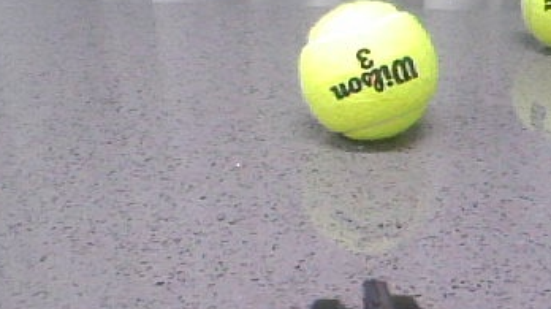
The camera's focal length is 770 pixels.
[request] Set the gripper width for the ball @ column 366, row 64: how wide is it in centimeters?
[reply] 6.4 cm
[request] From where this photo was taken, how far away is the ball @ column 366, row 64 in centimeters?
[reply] 35.6 cm
